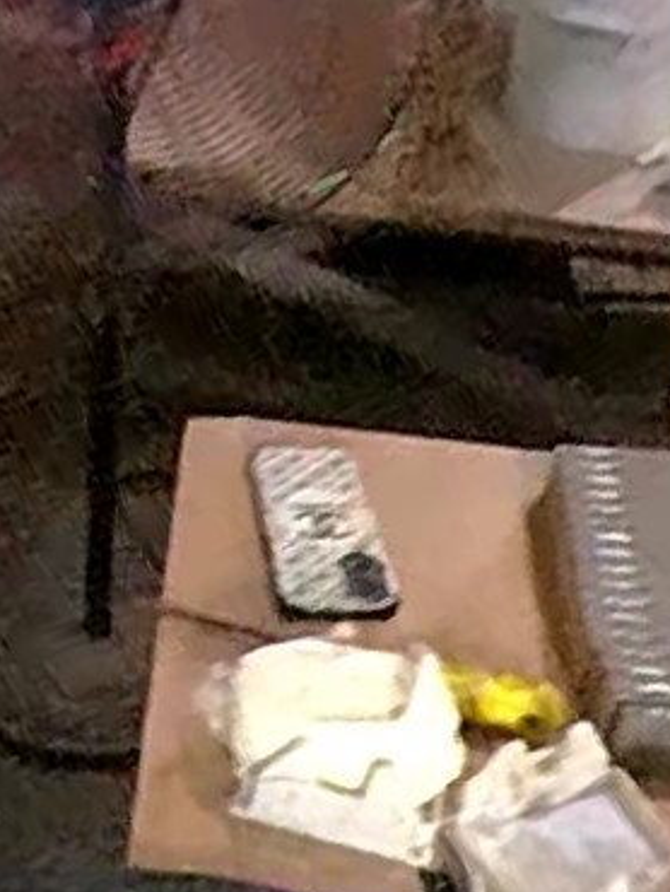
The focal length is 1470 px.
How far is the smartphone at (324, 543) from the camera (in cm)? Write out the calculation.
Edge pixels: (299, 444), (343, 620)
Physical size parallel to the image plane ≈ 12.2 cm
Apparent size = sqrt((343 - 299)^2 + (620 - 444)^2) = 181 px
Distance from the camera = focal length * physical size / apparent size = 1470 * 12.2 / 181 = 99.1 cm
